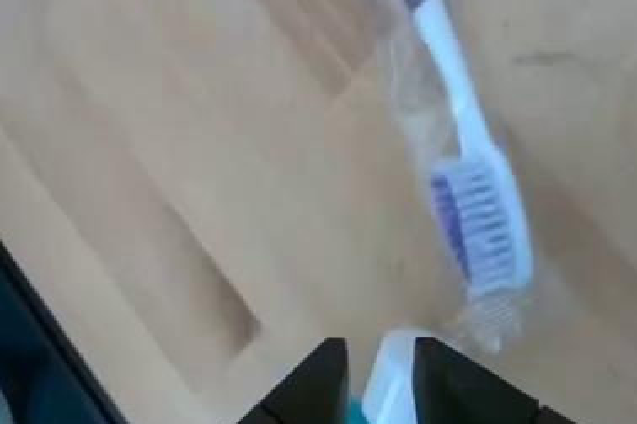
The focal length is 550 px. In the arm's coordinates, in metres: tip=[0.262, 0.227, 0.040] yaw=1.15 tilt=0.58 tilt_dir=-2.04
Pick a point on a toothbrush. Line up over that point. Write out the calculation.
Toothbrush: at (479, 211)
Spot straight below the gripper: (451, 295)
Error right in the image ≈ 0.006 m
Error up in the image ≈ 0.023 m
Image right, in the arm's axes = (cos(yaw), sin(yaw)) = (cos(1.15), sin(1.15)) = (0.408, 0.913)
Image up, in the arm's axes = (-sin(yaw), cos(yaw)) = (-0.913, 0.408)
Move = error right × image right + error up × image up = 0.006 × (0.408, 0.913) + 0.023 × (-0.913, 0.408) = (-0.019, 0.015) m
Target = tip + move = (0.262, 0.227) + (-0.019, 0.015) = (0.243, 0.242) m
Length of the move = √((-0.019)² + 0.015²) = 0.024 m
Lined up already (within 0.02 m)? 0.024 ≥ 0.02, so no
